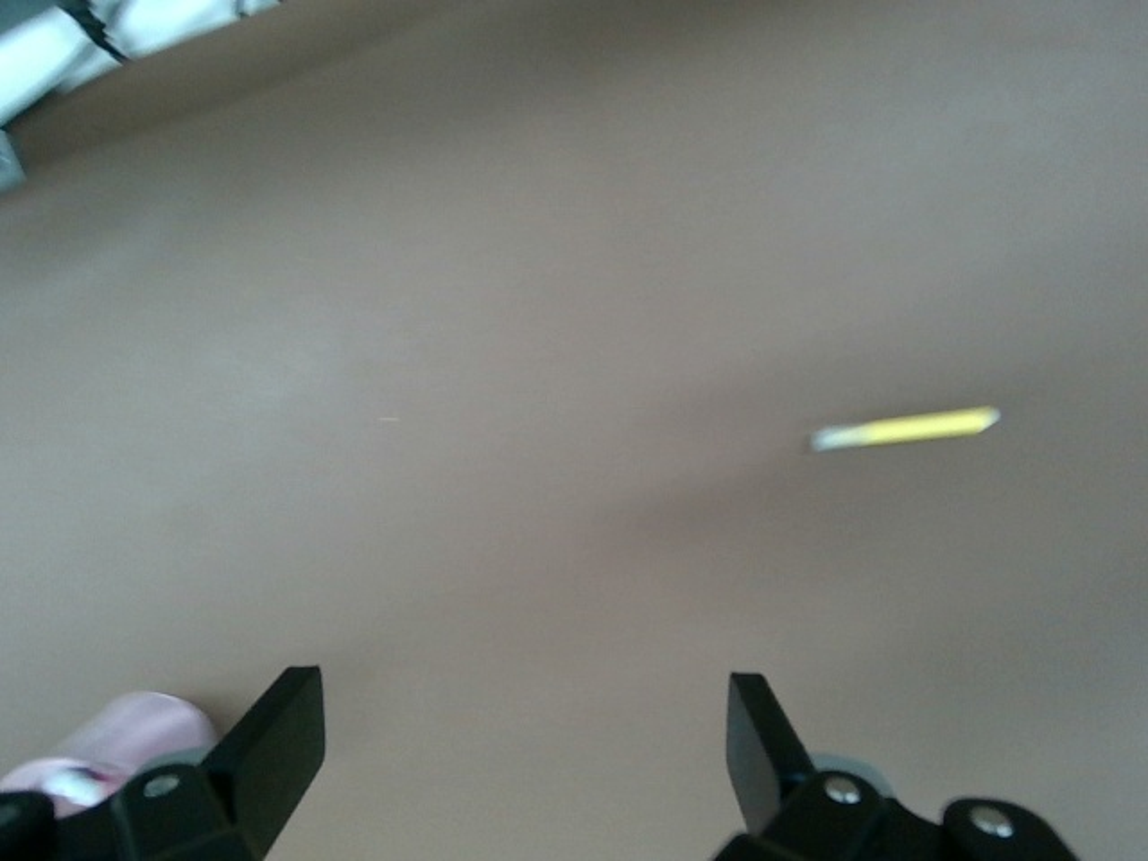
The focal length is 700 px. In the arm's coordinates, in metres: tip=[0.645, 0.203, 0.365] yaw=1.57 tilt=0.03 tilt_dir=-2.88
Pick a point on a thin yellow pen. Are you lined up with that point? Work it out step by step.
Thin yellow pen: pixel (906, 431)
Spot straight below the gripper: (564, 471)
Offset right in the picture ≈ 0.261 m
Offset up in the picture ≈ 0.027 m
Picture right, in the arm's axes = (cos(yaw), sin(yaw)) = (cos(1.57), sin(1.57)) = (0.001, 1.000)
Picture up, in the arm's axes = (-sin(yaw), cos(yaw)) = (-1.000, 0.001)
Move = offset right * picture right + offset up * picture up = 0.261 * (0.001, 1.000) + 0.027 * (-1.000, 0.001) = (-0.027, 0.261) m
Goal = tip + move = (0.645, 0.203) + (-0.027, 0.261) = (0.618, 0.464) m
Distance to move = sqrt((-0.027)^2 + 0.261^2) = 0.262 m
Lined up (within 0.02 m)? 0.262 >= 0.02, so no
